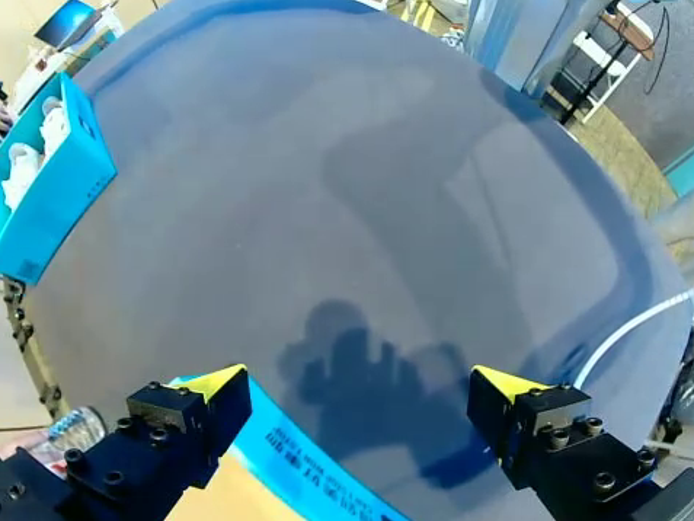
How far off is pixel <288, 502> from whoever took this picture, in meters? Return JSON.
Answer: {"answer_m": 0.174}
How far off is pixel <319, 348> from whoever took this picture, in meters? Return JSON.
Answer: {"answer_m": 0.345}
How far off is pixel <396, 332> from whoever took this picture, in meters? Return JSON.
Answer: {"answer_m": 0.347}
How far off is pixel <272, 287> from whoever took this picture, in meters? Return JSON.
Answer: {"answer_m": 0.365}
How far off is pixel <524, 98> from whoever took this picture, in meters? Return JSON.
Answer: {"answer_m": 0.443}
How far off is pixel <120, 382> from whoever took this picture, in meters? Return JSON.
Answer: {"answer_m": 0.332}
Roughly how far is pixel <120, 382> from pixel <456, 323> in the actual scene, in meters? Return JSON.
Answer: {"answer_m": 0.474}
